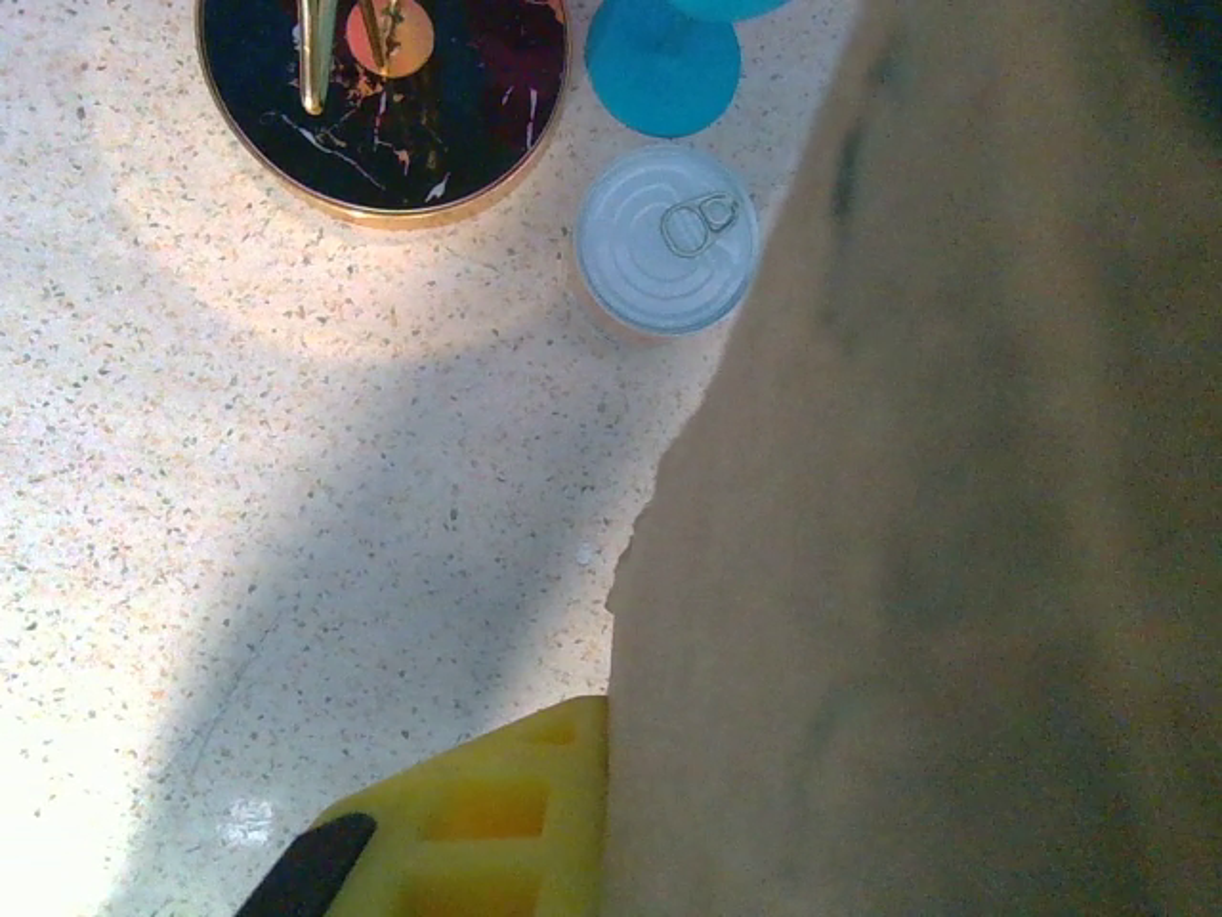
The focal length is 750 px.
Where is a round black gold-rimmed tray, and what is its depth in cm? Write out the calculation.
Pixel: (430, 144)
Endpoints: (222, 113), (558, 113)
Apparent span = 558 − 222 = 336 px
Actual span ≈ 13.9 cm
Depth = focal length × actual span ÷ apparent span = 750 × 13.9 ÷ 336 = 31.0 cm
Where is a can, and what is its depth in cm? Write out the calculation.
Pixel: (669, 224)
Endpoints: (667, 146), (667, 339)
Apparent span = 339 − 146 = 193 px
Actual span ≈ 7.5 cm
Depth = focal length × actual span ÷ apparent span = 750 × 7.5 ÷ 193 = 29.1 cm
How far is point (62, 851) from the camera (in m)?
0.33
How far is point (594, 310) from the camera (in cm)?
30.8
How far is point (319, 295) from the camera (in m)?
0.33
